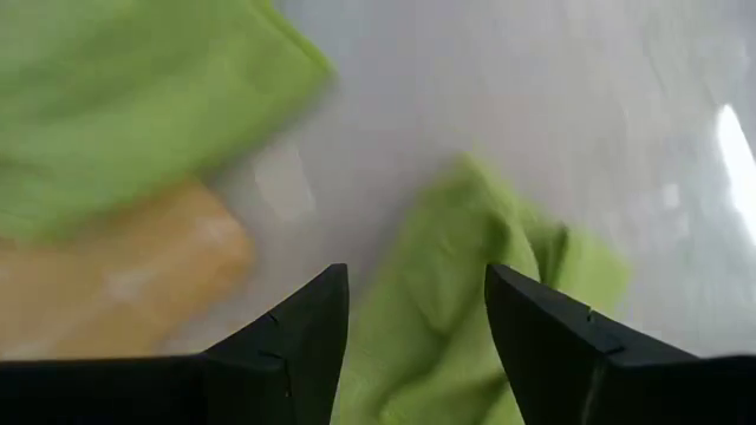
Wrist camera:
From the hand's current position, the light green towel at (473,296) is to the right.
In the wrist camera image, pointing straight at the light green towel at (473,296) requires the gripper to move down.
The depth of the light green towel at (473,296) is 14.8 centimeters.
